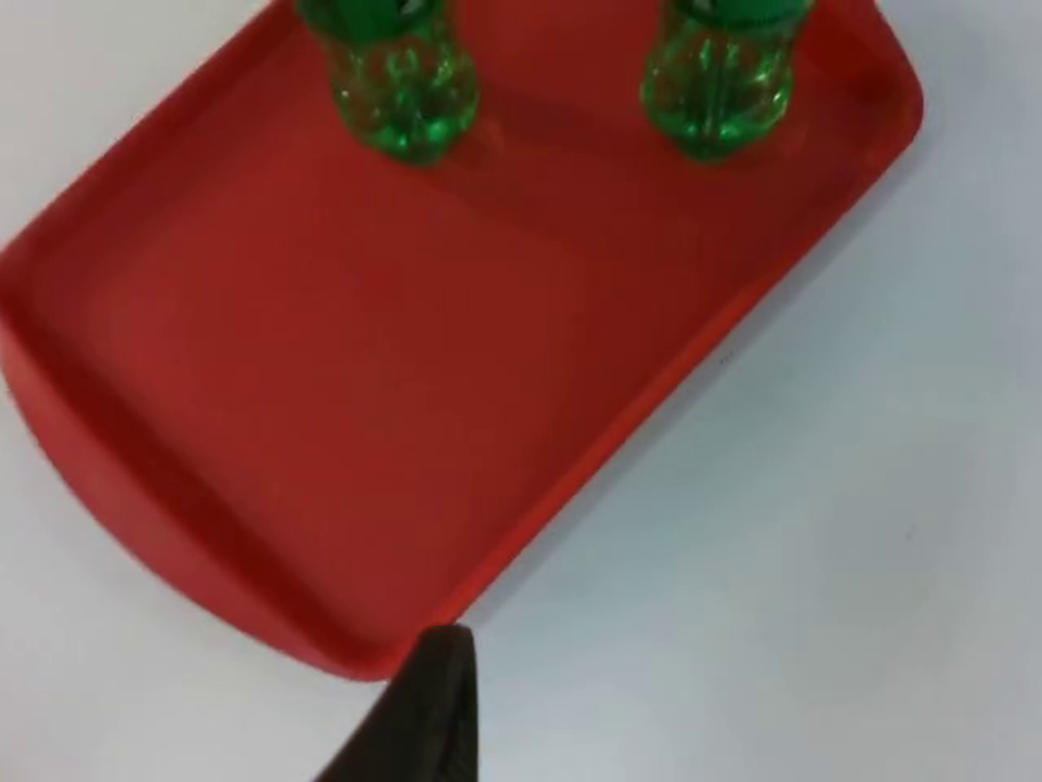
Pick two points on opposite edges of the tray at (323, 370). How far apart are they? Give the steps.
Physical size ≈ 25.4 cm
Edge pixels: (244, 31), (645, 415)
Apparent size = sqrt((645 - 244)^2 + (415 - 31)^2) = 555 px
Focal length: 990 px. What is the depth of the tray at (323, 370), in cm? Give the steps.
Distance = focal length * physical size / apparent size = 990 * 25.4 / 555 = 45.3 cm
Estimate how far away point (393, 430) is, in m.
0.418
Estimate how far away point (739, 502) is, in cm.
40.3
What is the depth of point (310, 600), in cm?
40.1
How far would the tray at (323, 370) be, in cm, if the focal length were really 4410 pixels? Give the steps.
Distance = focal length * physical size / apparent size = 4410 * 25.4 / 555 = 201.8 cm
